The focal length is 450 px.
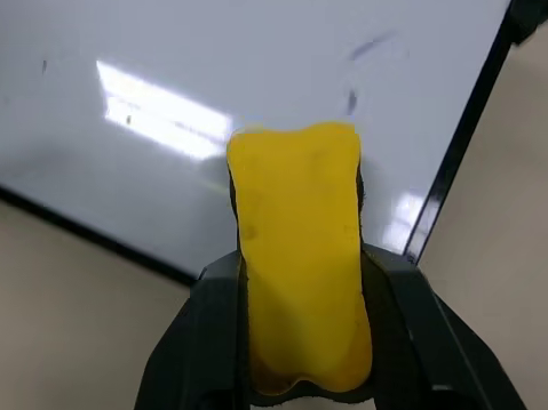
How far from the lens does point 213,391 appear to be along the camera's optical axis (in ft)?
0.20

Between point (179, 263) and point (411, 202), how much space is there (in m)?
0.07

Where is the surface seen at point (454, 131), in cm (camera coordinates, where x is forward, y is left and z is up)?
(13.0, -5.1, 2.1)

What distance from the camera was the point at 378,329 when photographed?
0.08m

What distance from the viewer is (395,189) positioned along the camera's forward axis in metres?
0.13

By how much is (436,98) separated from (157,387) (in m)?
0.11

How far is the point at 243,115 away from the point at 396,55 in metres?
0.05

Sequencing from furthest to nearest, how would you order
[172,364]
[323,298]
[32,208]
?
[32,208] → [323,298] → [172,364]

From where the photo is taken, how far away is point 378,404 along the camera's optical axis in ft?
0.27

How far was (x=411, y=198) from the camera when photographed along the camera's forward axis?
0.13m

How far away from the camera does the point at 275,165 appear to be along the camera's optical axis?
0.345 ft

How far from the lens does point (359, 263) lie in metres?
0.09

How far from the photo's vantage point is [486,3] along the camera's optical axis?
13.6 cm

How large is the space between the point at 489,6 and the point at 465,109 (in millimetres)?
33

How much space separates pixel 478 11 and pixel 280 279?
10.3cm

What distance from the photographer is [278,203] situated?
101 millimetres

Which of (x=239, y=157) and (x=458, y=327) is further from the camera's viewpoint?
(x=239, y=157)

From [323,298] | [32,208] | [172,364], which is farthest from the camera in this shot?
[32,208]

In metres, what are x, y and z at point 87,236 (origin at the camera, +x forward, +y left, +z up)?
(0.122, 0.051, -0.009)

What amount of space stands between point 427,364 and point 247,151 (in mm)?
62

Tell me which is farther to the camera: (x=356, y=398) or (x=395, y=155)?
(x=395, y=155)

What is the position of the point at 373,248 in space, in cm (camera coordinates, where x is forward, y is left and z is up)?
(9.7, -2.1, -0.9)

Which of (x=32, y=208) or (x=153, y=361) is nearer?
(x=153, y=361)
